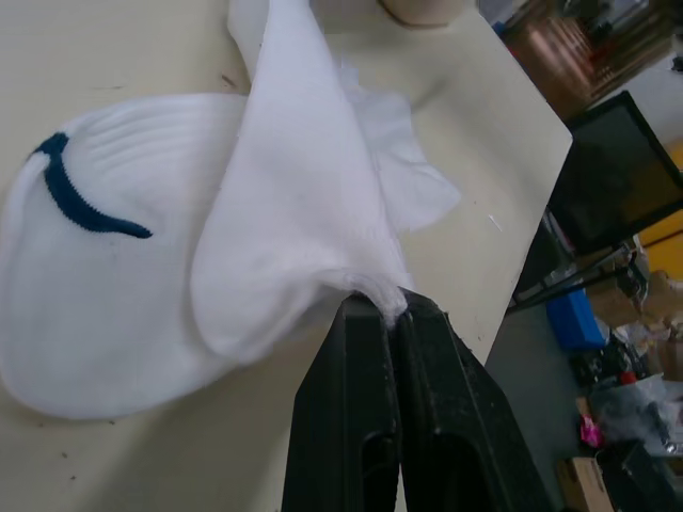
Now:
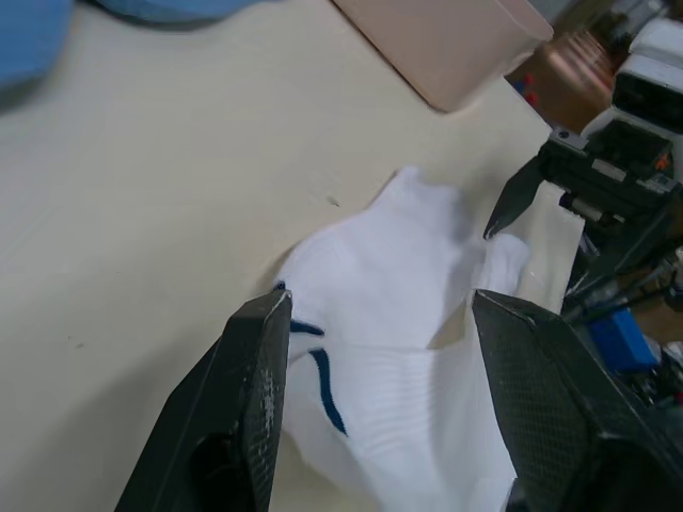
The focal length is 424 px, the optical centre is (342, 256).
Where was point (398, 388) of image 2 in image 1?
hidden
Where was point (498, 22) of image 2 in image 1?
out of view
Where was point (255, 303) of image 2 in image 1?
on the gripper
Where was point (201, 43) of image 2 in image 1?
out of view
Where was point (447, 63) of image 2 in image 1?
out of view
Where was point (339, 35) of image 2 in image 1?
out of view
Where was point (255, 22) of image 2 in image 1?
out of view
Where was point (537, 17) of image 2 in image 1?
out of view
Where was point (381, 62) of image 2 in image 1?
out of view
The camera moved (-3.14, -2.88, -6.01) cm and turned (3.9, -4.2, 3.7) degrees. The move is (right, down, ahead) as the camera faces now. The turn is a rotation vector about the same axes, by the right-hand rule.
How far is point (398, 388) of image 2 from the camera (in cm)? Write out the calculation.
Match in image 1: hidden, so can't triangulate
Estimated depth ≈ 19.4 cm
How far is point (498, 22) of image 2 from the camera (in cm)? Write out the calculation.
Match in image 1: out of view, so can't triangulate
Estimated depth ≈ 32.9 cm
